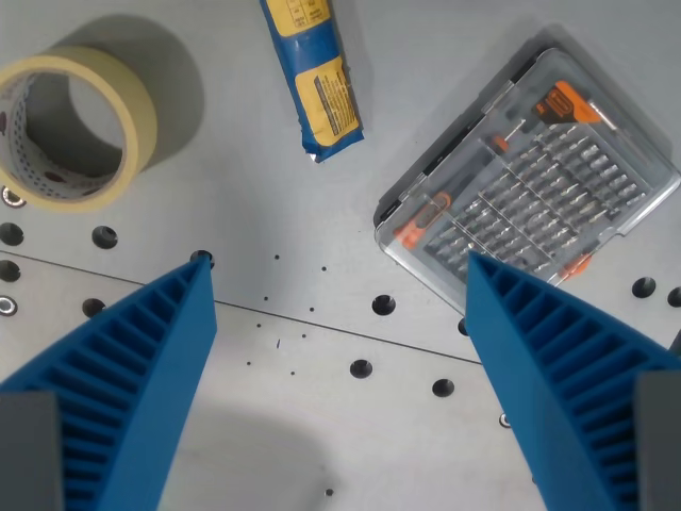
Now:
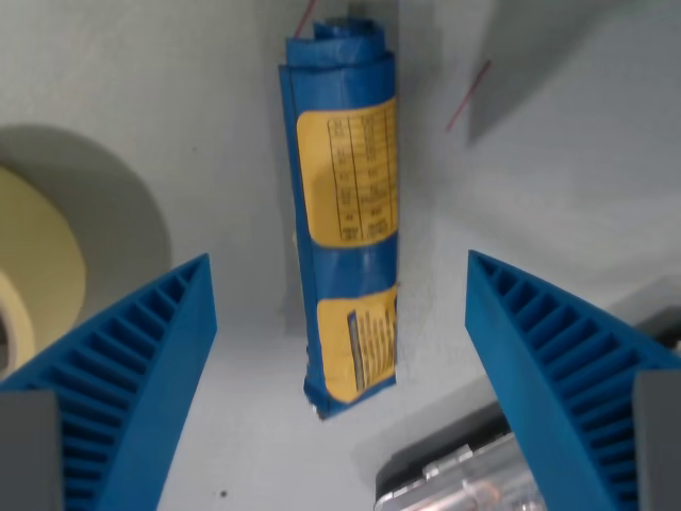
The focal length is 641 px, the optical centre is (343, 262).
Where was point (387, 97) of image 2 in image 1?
out of view
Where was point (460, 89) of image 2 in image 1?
out of view
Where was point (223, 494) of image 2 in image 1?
[277, 257]
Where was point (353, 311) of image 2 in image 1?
[317, 77]
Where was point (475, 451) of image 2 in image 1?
[428, 175]
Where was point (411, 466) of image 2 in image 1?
[393, 203]
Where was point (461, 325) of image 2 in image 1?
[396, 87]
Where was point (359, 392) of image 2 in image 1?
[336, 137]
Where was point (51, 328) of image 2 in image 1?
[143, 129]
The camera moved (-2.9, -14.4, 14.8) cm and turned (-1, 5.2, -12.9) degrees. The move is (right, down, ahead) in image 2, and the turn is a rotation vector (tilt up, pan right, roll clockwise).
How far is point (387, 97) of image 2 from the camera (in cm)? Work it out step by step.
Same point in image 1: out of view, so can't triangulate
Depth by eye ≈ 21.1 cm
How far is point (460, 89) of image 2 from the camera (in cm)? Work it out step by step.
Same point in image 1: out of view, so can't triangulate
Depth by eye ≈ 23.6 cm
